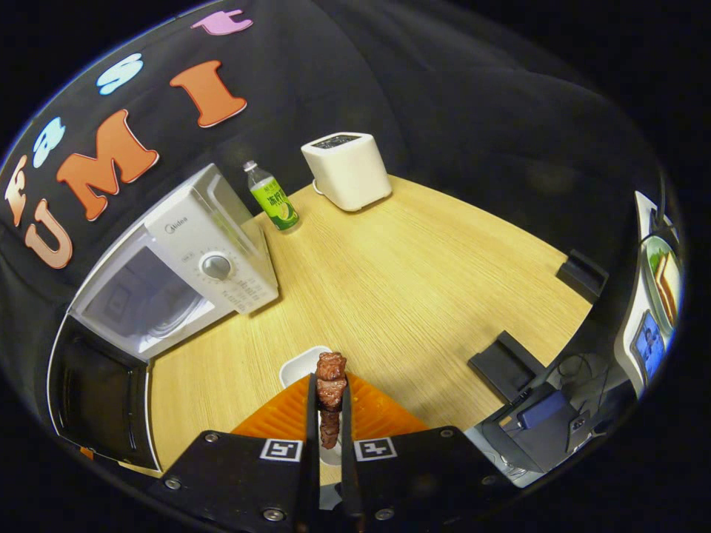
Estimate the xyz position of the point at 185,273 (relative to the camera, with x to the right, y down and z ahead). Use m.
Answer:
(-0.240, 0.010, 0.273)

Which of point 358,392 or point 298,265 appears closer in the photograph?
point 358,392

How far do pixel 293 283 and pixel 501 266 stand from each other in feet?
1.126

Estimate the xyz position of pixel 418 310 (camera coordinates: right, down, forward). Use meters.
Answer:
(0.083, 0.064, 0.296)

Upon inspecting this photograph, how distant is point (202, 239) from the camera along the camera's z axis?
0.844 ft

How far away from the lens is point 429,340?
262 millimetres

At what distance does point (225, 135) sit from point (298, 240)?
458 millimetres

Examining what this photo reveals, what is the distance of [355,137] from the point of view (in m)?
0.399

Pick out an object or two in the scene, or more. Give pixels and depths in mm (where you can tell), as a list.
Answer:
- green-labelled bottle (273, 200): 460 mm
- small white dish (304, 365): 251 mm
- dark door (98, 392)
- white toaster (347, 170): 406 mm
- microwave (213, 244): 269 mm

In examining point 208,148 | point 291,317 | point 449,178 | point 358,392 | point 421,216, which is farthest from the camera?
point 449,178

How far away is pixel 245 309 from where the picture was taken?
1.191 feet

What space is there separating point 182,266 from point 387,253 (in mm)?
316

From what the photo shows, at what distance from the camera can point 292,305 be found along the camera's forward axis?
0.375 meters

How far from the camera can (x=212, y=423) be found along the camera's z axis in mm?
242

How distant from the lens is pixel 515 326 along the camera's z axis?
0.230m

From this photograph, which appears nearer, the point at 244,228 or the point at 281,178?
the point at 244,228

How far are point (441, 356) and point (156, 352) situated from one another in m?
0.577

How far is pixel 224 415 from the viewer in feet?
0.822
